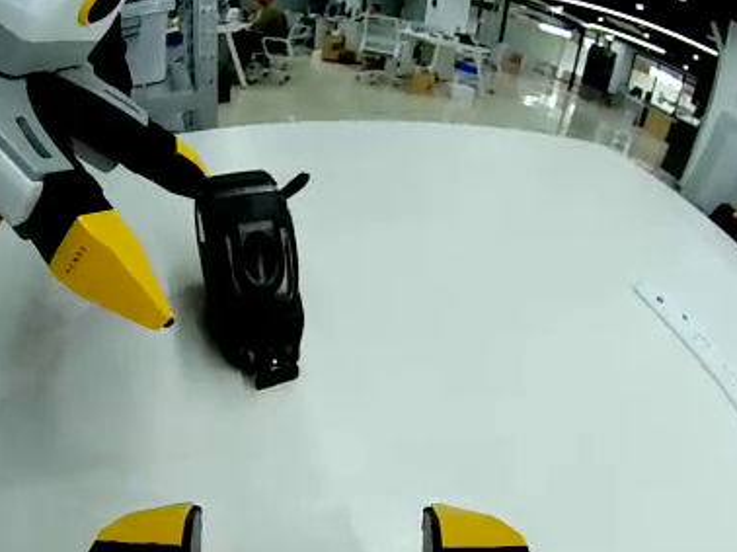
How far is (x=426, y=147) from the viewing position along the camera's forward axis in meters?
0.550

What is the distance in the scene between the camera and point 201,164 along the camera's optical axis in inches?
9.12

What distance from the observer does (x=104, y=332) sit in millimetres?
213

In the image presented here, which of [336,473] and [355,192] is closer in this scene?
[336,473]

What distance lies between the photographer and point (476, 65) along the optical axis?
4314 mm

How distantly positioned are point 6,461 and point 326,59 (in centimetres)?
541.8

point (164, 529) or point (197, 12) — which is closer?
point (164, 529)

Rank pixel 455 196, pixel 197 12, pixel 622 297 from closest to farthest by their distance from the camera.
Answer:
pixel 622 297, pixel 455 196, pixel 197 12

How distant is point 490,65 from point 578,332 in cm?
536.1

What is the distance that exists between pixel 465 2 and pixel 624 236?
6031 mm

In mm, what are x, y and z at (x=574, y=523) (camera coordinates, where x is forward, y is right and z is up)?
(163, 109, -120)

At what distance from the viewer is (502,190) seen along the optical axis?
0.470 metres

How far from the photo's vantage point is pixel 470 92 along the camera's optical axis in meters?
4.194

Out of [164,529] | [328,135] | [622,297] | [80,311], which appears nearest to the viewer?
[164,529]

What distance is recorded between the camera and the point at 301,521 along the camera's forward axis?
0.150 m

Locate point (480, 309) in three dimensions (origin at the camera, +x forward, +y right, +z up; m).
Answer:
(0.284, 0.079, -0.022)

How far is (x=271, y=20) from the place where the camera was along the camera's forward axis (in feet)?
12.385

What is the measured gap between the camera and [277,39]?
12.469 ft

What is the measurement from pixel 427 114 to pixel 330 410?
3.733 metres

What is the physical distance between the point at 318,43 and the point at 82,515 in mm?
5581

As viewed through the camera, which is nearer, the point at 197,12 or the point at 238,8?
the point at 197,12

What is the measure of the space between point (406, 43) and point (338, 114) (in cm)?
195.5

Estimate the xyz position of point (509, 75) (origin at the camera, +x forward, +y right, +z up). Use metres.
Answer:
(4.804, 1.932, 2.659)
